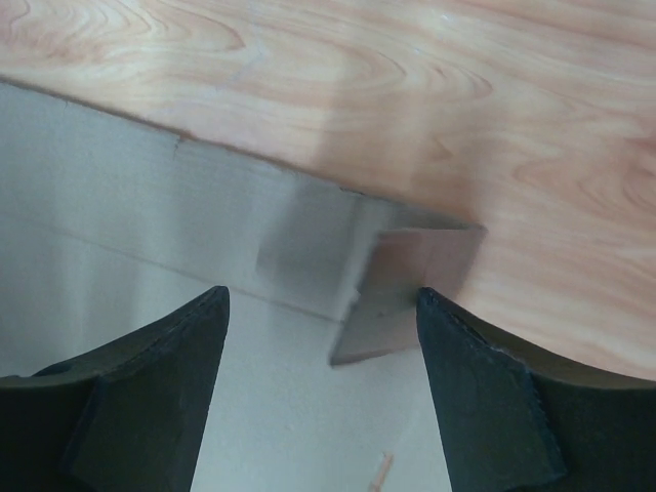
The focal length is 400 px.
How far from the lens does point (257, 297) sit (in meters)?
0.181

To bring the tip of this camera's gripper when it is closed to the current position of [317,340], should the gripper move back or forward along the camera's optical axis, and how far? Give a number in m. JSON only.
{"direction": "forward", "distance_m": 0.034}

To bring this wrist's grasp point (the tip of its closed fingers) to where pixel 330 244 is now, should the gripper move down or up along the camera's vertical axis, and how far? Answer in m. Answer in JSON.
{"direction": "up", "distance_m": 0.019}

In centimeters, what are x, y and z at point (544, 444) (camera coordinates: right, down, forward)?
(3.5, 3.2, 6.3)

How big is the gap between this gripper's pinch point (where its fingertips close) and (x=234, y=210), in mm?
51

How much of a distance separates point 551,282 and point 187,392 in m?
0.144

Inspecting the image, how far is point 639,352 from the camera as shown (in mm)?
167

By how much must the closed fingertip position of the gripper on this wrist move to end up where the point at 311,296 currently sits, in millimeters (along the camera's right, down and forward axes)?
(0, 4, 28)

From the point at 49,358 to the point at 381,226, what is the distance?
0.601 ft

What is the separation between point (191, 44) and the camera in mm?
154

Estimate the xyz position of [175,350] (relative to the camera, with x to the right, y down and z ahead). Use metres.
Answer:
(-0.037, 0.027, 0.099)

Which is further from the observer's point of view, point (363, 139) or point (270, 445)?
point (270, 445)

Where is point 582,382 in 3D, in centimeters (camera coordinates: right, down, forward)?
(4.1, 2.2, 6.2)

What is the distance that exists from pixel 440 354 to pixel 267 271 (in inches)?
3.36

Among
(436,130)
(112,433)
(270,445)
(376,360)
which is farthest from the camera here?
(270,445)

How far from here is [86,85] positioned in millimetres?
163

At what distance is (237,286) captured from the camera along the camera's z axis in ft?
0.591

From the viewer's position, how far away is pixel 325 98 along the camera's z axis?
15.4 cm

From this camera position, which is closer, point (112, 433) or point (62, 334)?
point (112, 433)

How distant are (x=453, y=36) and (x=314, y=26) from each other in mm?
51

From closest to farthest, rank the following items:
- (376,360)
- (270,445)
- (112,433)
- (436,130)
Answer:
(112,433), (436,130), (376,360), (270,445)

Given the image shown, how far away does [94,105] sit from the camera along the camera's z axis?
165mm

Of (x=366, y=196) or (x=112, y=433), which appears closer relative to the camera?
(x=112, y=433)

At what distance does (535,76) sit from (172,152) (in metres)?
0.144

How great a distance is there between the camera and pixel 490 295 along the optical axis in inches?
6.60

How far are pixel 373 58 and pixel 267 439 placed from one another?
0.183 metres

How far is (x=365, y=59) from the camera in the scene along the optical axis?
0.486ft
